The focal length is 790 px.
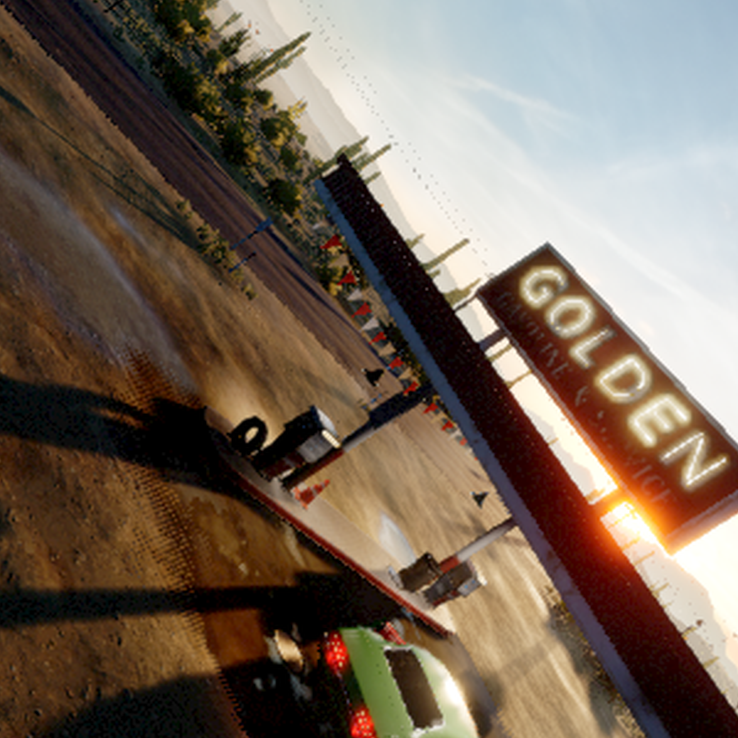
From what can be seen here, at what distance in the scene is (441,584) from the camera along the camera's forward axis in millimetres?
20877

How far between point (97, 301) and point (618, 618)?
9353 millimetres

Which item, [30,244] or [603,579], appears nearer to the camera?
[603,579]

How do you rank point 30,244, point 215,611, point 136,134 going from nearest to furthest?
point 215,611
point 30,244
point 136,134

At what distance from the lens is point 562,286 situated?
511 inches

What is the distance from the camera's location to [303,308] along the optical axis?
96.5 ft

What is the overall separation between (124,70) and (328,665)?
21.9m

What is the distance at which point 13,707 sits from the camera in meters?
6.71

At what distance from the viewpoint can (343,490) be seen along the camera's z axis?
2043 centimetres

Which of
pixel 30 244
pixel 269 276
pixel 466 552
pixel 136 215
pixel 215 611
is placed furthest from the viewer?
pixel 269 276

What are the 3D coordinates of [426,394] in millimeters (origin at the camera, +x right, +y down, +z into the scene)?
(1120, 430, 15274)

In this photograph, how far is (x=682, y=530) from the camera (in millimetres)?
10176

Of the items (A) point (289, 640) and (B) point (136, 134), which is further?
(B) point (136, 134)

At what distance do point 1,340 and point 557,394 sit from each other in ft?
25.3

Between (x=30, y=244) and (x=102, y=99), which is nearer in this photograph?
(x=30, y=244)

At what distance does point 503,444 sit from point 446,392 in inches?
44.6

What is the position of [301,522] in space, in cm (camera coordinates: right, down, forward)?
(-130, 288, 1552)

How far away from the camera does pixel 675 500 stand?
10444mm

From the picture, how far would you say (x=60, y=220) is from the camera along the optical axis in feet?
44.8

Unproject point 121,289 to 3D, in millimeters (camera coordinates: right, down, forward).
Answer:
(-4542, -1528, 14427)

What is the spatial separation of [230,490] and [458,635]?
1183 cm

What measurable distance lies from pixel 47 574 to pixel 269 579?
536cm

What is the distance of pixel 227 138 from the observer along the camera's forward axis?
109 feet
